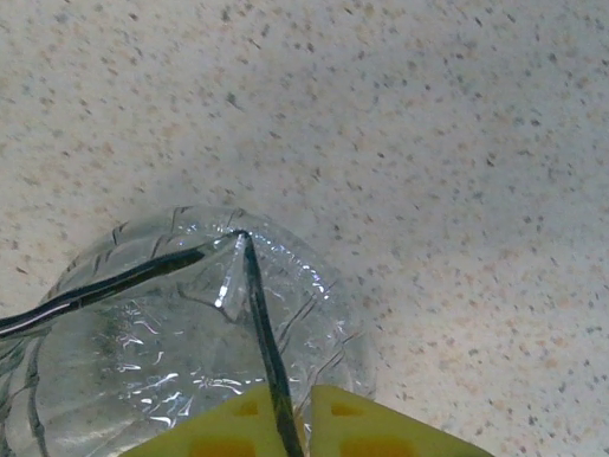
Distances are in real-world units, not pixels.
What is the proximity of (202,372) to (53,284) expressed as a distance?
6.8 centimetres

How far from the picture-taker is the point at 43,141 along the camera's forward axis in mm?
174

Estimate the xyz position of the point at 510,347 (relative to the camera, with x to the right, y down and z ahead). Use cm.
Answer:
(7.8, 4.5, 17.5)

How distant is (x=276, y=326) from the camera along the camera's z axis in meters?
0.168

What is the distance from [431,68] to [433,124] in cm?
2.1

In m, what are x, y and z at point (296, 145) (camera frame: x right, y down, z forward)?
(-0.003, -0.031, 0.174)

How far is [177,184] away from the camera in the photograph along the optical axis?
174 millimetres

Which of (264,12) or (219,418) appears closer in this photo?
(219,418)

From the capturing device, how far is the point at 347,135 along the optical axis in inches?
6.85

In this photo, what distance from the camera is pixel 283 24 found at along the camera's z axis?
17.4cm

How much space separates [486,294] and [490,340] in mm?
18

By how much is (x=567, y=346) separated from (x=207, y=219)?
143 millimetres

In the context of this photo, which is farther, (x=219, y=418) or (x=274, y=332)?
(x=274, y=332)

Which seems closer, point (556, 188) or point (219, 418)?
point (219, 418)

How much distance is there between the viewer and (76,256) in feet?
0.573

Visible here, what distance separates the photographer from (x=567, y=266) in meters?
0.174

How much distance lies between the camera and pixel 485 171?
174 millimetres

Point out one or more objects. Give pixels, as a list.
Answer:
- clear ribbed vessel (151, 341)
